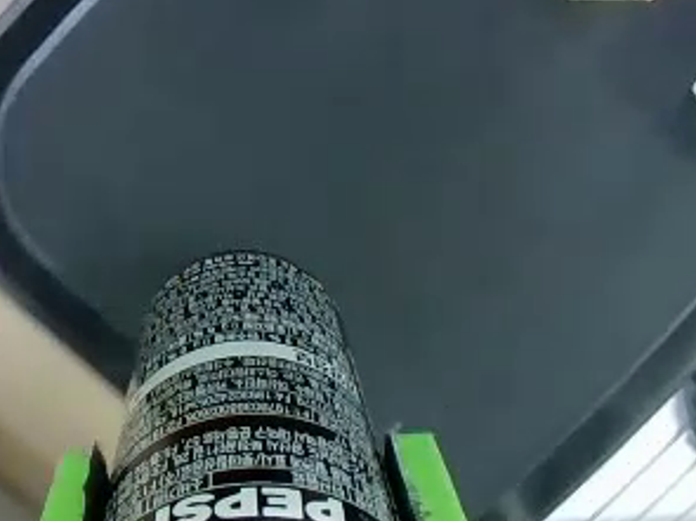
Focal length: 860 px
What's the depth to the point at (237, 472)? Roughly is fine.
4 in
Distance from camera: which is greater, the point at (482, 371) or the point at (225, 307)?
the point at (482, 371)
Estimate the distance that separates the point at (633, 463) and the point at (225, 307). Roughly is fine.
17 in
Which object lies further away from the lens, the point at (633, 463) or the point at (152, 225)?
the point at (633, 463)
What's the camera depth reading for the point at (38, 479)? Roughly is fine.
12 in
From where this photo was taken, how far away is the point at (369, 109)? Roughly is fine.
11 in
